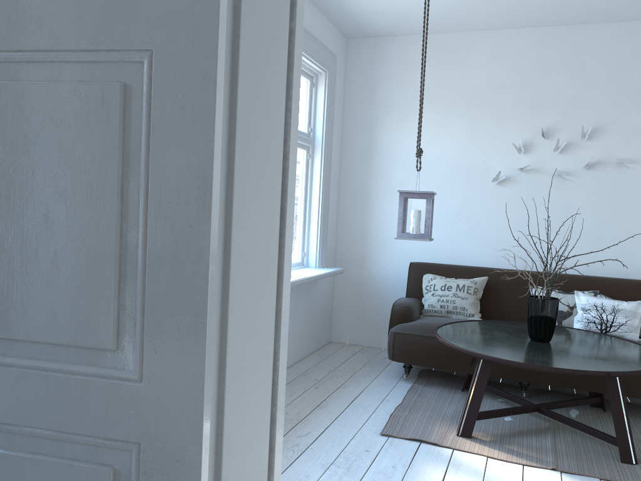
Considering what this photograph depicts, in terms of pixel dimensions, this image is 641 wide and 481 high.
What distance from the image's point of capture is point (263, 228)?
1.18 m

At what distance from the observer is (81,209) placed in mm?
1031

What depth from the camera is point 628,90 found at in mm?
4304

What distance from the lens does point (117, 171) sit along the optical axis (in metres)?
1.01

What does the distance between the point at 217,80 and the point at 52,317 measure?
54cm

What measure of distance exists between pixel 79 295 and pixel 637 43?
183 inches

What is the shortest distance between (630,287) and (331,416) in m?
2.50

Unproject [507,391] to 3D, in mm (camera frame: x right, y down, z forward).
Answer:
(1352, 1012, 4002)

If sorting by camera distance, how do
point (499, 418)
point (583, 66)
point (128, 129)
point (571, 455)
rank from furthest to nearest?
point (583, 66) > point (499, 418) > point (571, 455) > point (128, 129)

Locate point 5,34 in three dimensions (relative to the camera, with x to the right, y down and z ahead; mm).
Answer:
(-590, -405, 1042)

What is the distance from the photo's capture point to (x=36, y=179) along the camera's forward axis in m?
1.05

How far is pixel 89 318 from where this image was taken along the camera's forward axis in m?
1.04

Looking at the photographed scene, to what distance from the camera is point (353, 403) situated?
3586 mm

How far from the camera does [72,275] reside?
1.04 metres

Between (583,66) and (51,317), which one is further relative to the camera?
(583,66)

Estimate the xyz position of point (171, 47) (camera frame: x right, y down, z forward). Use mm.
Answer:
(-263, -358, 977)

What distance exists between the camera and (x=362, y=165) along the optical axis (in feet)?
16.7

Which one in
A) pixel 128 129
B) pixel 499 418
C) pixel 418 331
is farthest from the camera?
pixel 418 331

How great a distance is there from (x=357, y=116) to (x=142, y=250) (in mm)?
4294

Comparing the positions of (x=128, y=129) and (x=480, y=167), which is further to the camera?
(x=480, y=167)

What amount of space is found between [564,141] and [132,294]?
14.0ft

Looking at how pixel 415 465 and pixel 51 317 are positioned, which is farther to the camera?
pixel 415 465

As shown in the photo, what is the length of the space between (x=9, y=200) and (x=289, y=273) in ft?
1.98
